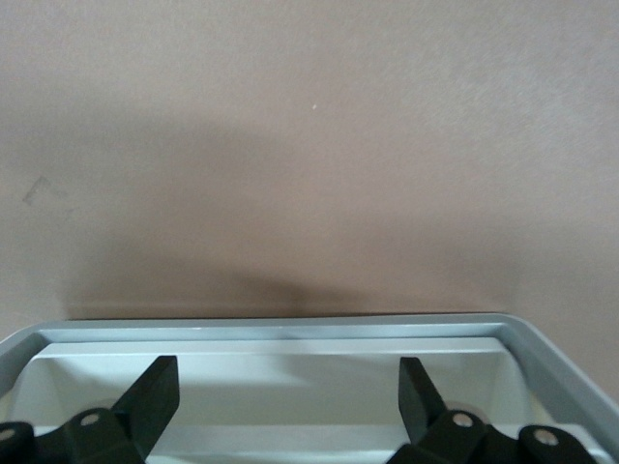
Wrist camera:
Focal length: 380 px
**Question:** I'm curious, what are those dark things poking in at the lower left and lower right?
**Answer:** Robot gripper fingers

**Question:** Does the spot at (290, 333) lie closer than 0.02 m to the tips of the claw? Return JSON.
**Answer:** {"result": false}

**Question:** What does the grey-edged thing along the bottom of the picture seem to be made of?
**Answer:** Plastic, it seems

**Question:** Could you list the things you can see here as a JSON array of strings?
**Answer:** ["white container with a grey rim", "black gripper fingers", "plain beige surface"]

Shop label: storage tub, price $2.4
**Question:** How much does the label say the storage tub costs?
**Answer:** The label says the storage tub costs $2.4.

